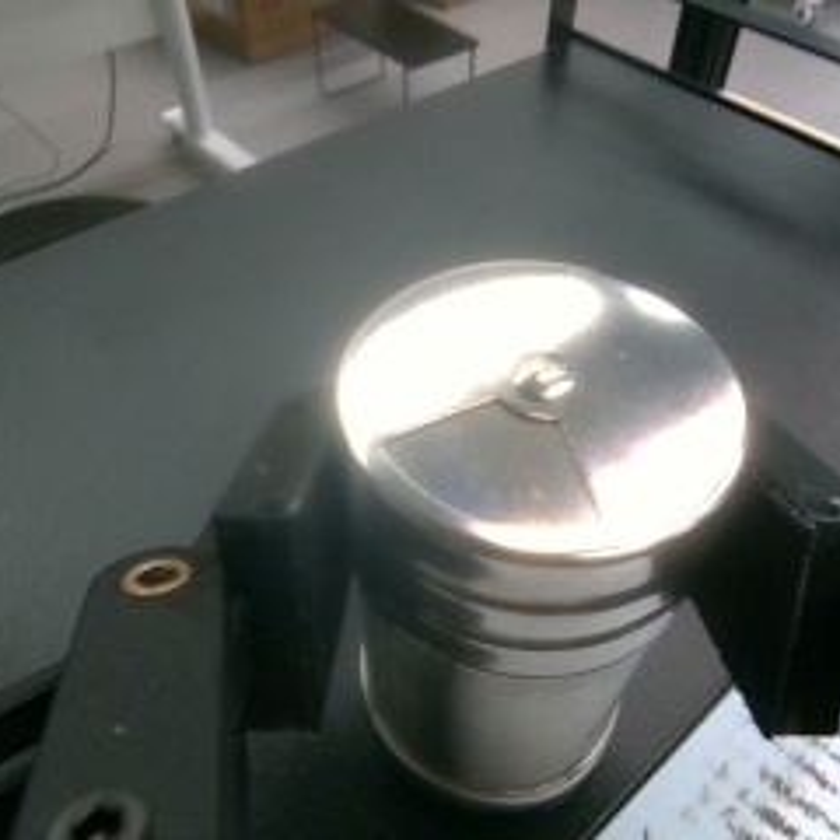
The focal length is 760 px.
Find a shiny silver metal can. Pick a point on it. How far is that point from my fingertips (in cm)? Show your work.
Where the fingertips would meet: at (503, 471), depth ≈ 11.4 cm
Shiny silver metal can: at (544, 411), depth ≈ 6.1 cm
Forward = object depth − fingertip depth = 6.1 − 11.4 = -5.3 cm
Right of the fingertips ≈ -0.1 cm
Down from the fingertips ≈ -0.8 cm
Distance = √(forward² + right² + down²) = √((-5.3)² + (-0.1)² + (-0.8)²) = 5.4 cm
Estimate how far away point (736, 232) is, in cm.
22.3
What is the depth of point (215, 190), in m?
0.232
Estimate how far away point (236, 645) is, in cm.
6.7
